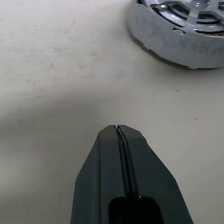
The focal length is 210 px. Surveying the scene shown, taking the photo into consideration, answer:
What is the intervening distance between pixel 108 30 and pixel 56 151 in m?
0.11

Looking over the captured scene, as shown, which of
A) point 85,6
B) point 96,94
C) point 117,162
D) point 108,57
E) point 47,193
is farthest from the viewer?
point 85,6

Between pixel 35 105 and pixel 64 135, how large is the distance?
0.084 feet

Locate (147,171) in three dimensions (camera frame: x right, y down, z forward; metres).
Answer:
(0.011, 0.018, 0.065)

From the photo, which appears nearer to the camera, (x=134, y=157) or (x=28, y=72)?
(x=134, y=157)

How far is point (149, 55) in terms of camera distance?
154 millimetres

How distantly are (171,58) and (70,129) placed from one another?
0.09m

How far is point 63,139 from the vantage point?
0.11 metres

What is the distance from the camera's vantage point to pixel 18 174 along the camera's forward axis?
9.3 centimetres

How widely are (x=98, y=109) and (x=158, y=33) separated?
68 mm

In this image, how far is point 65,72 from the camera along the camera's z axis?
0.13m

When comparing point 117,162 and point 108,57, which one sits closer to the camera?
point 117,162

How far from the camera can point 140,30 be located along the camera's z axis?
0.15 metres

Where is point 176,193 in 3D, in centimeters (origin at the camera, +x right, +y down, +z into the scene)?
(1.9, 2.3, 6.1)

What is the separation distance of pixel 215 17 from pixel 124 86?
83mm

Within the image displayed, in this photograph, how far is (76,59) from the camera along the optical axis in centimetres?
14.2

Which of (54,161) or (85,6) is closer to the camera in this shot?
(54,161)

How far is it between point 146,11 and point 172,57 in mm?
35

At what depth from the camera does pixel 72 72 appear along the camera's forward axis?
13.4cm

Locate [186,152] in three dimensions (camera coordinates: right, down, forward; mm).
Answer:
(38, 21, 111)

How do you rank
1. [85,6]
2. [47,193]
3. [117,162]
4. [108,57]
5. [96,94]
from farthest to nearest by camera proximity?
[85,6] → [108,57] → [96,94] → [47,193] → [117,162]

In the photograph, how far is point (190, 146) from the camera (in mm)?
113

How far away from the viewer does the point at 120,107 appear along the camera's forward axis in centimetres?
12.3
